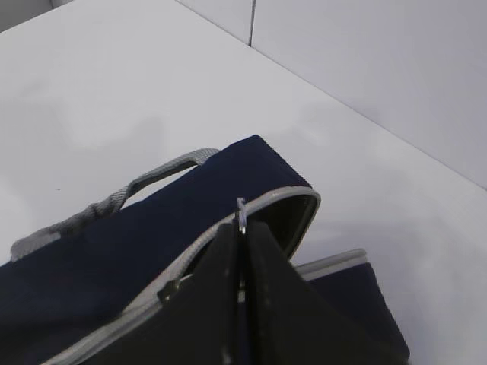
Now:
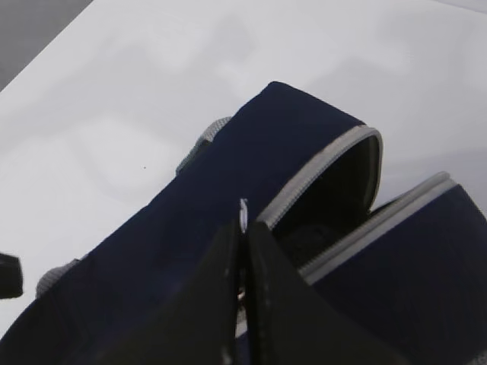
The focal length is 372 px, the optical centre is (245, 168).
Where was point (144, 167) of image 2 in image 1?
[53, 194]
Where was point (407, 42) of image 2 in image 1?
[316, 139]
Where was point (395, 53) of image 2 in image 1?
[305, 145]
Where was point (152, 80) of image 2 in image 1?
[83, 110]
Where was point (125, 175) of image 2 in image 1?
[28, 197]
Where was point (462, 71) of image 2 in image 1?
[352, 173]
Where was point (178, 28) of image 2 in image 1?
[121, 69]
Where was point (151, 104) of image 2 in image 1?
[76, 133]
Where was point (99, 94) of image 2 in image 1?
[21, 109]
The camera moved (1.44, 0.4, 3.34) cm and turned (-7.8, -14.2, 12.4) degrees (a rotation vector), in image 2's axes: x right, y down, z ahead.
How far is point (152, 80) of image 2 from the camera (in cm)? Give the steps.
In image 1: (83, 110)
Lens distortion: small
Without the rotation = (83, 110) rotated by (7.8, 14.2, -12.4) degrees = (168, 88)
Disparity in x = 168 − 152 = 16 px
Pixels from centre = 168 − 245 = -77 px
Depth = (focal length × move right − pixels from centre × move ahead) / disparity = (372 × 1.44 − (-77) × 3.34) / 16 = (535.68 − (-257.18)) / 16 = 792.86 / 16 = 49.6 cm
